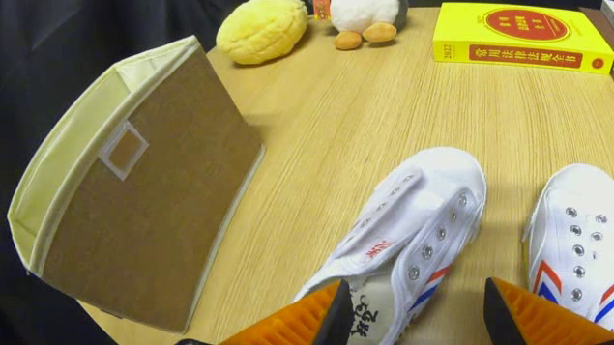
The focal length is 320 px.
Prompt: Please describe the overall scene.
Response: A pair of white lace-less canvas shoes with red and blue stripes rests on a light wood-grain surface, with orange gripper fingers at the bottom edge. A brown fabric storage box with a pale yellow lining stands at the left. A yellow soft object, a partly visible plush toy with orange feet and a thick yellow book with Chinese text are at the back.

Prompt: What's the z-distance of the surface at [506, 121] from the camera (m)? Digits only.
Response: 0.282

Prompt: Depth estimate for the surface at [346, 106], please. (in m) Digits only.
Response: 0.391

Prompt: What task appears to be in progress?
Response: The gripper appears to be approaching a white shoe, possibly in order to pick it up or move it.

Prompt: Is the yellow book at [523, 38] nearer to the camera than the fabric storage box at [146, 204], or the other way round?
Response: fabric storage box

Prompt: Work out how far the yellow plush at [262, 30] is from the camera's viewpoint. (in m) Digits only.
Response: 0.490

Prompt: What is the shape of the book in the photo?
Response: The book is a thick rectangular block.

